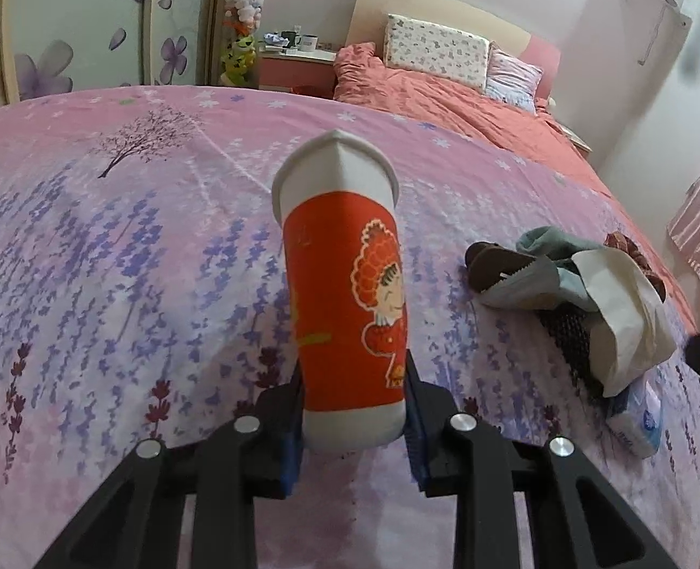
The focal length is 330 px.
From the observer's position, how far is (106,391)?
0.106m

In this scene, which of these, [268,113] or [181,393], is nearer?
[181,393]

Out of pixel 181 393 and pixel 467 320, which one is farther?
pixel 467 320

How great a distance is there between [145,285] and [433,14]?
2128mm

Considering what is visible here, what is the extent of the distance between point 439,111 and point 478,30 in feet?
3.239

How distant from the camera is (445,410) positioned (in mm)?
86

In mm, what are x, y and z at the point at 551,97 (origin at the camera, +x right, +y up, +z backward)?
(1505, 1411, -1863)

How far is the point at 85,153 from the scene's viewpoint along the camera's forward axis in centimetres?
20.2

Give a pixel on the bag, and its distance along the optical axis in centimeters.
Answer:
(626, 308), 13.4 centimeters

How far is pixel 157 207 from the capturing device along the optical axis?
0.588ft

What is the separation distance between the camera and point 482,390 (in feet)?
0.487

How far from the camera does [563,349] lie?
176mm

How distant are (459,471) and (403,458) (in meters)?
0.061

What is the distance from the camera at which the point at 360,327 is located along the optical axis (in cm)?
8.8

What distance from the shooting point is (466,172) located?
29.6 centimetres

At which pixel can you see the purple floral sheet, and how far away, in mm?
[89, 281], 135 mm

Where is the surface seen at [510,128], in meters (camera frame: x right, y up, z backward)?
(0.775, 0.757, -1.344)

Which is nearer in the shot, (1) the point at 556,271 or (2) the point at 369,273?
(2) the point at 369,273

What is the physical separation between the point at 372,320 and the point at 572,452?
0.211 feet
